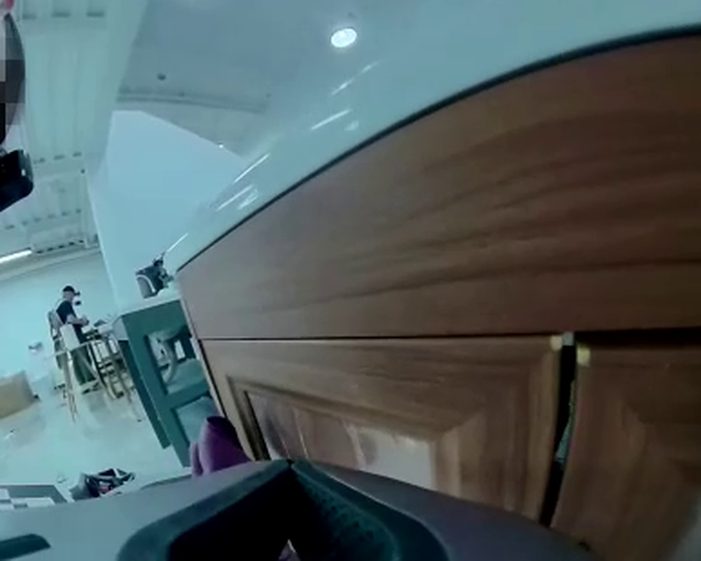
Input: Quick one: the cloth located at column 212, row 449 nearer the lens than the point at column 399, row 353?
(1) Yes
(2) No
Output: 2
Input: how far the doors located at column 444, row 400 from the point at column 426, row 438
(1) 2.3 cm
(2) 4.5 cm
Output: 1
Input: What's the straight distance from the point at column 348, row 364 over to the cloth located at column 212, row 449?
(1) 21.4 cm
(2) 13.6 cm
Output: 2
